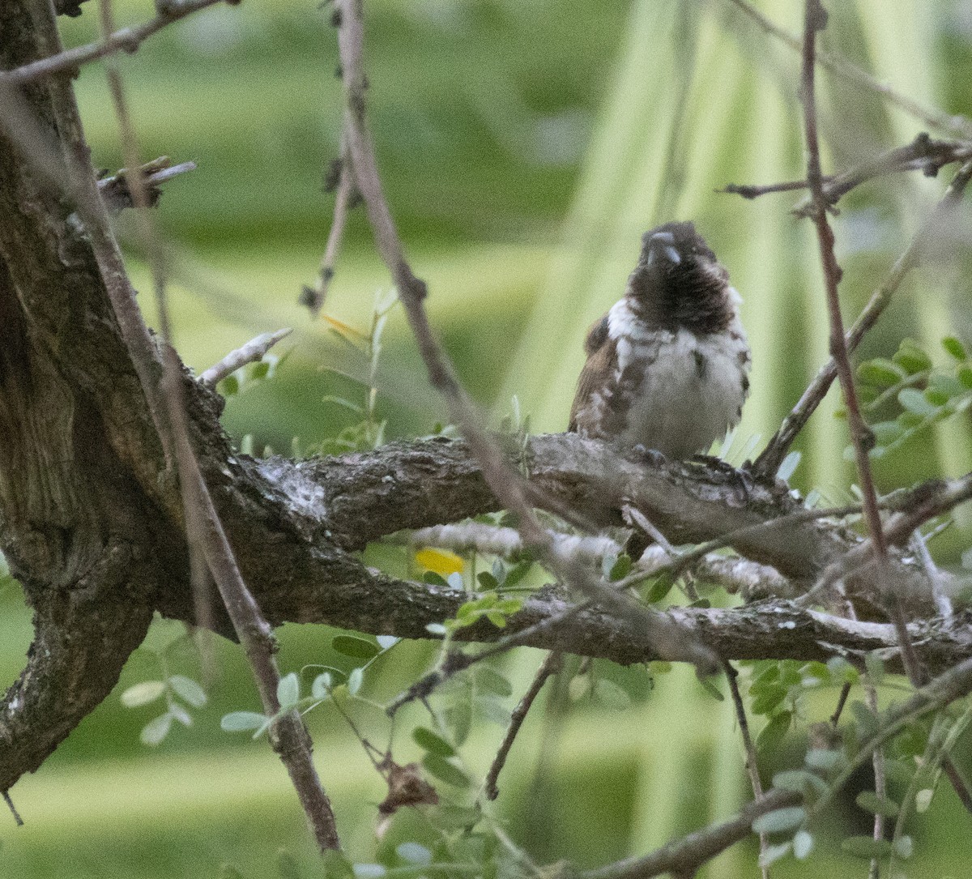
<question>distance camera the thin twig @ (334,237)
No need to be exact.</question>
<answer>45 cm</answer>
